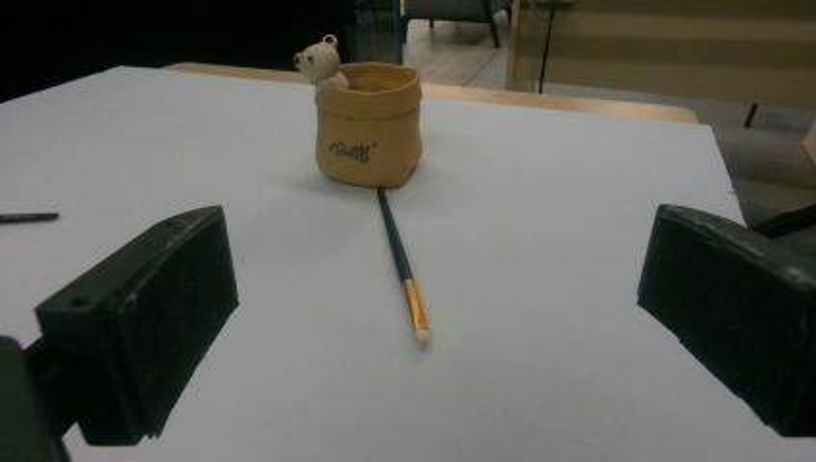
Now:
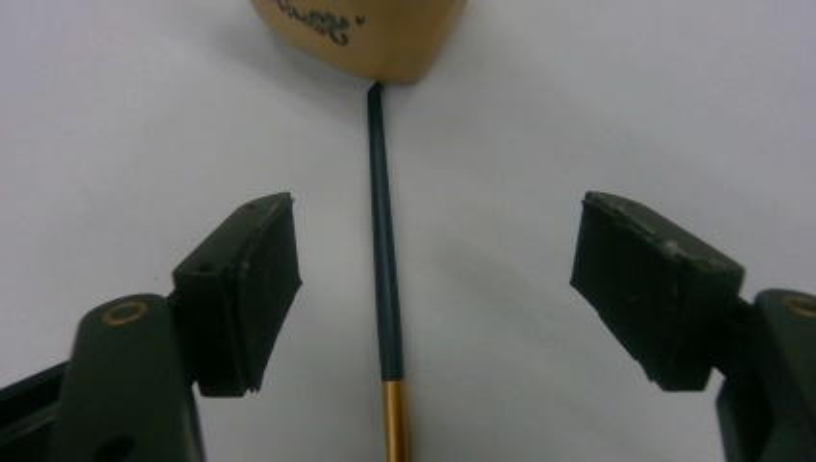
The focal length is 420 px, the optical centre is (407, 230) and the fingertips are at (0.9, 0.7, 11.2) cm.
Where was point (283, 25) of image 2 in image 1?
[336, 164]
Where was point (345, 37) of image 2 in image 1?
[367, 157]
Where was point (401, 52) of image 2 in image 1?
[394, 163]
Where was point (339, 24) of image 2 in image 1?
[365, 150]
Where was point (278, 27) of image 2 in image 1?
[332, 168]
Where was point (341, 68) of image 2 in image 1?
[362, 184]
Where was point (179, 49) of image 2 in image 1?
[277, 189]
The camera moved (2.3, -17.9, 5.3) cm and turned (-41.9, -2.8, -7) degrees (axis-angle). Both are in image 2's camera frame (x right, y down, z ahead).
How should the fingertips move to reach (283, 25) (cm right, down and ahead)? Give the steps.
Same point in image 1: (336, 164)
Lens distortion: small
Corrected for the turn = (336, 164) rotated by (41.9, 2.8, 7) degrees = (364, -296)
Shift in y = -296 − 25 = -321 px
Pixels from centre = -296 − 230 = -526 px
Depth = (focal length × move down − pixels from centre × move ahead) ÷ shift = (420 × (-17.9) − (-526) × 5.3) ÷ (-321) = (-7518 − (-2787.8)) ÷ (-321) = -4730.2 ÷ (-321) = 14.7 cm
Right of the camera = (x − centre x) × depth ÷ focal length = (283 − 407) × 14.7 ÷ 420 = -4.3 cm
Down from the camera = (y − centre y) × depth ÷ focal length = (25 − 230) × 14.7 ÷ 420 = -7.2 cm
Offset = (right, down, depth) − fingertips = (-4.3, -7.2, 14.7) − (0.9, 0.7, 11.2) = (-5.2, -7.9, 3.5) cm
Would closing now pinch that exact spot? no
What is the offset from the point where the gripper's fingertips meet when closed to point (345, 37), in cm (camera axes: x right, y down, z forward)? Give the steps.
Same point in image 1: (367, 157)
Lens distortion: small
Corrected for the turn = (367, 157) rotated by (41.9, 2.8, 7) degrees = (413, -308)
Shift in y = -308 − 37 = -345 px
Pixels from centre = -308 − 230 = -538 px
Depth = (focal length × move down − pixels from centre × move ahead) ÷ shift = (420 × (-17.9) − (-538) × 5.3) ÷ (-345) = (-7518 − (-2851.4)) ÷ (-345) = -4666.6 ÷ (-345) = 13.5 cm
Right of the camera = (x − centre x) × depth ÷ focal length = (345 − 407) × 13.5 ÷ 420 = -2.0 cm
Down from the camera = (y − centre y) × depth ÷ focal length = (37 − 230) × 13.5 ÷ 420 = -6.2 cm
Offset = (right, down, depth) − fingertips = (-2.0, -6.2, 13.5) − (0.9, 0.7, 11.2) = (-2.9, -6.9, 2.3) cm
Would closing now pinch that exact spot? no
